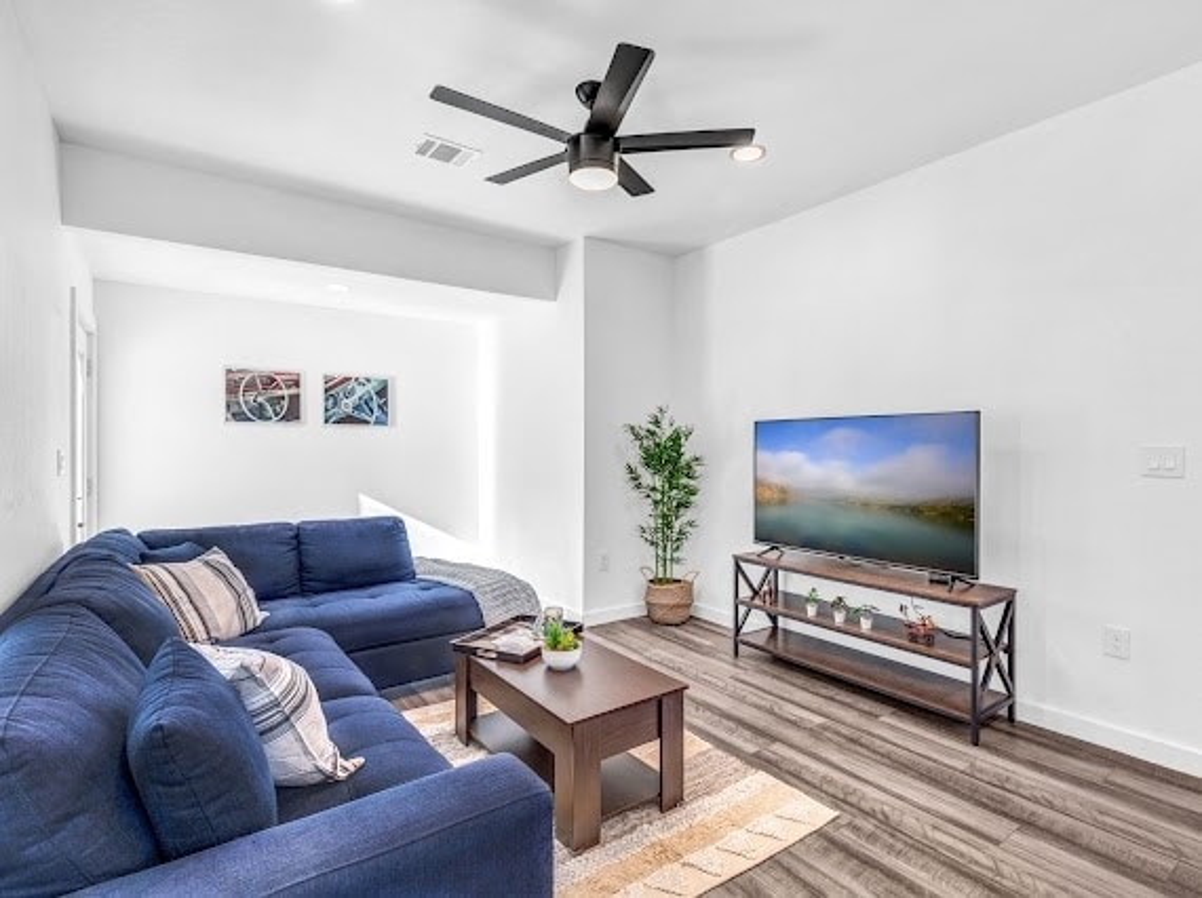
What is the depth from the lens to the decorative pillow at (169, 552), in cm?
316.2
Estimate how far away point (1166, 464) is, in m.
2.582
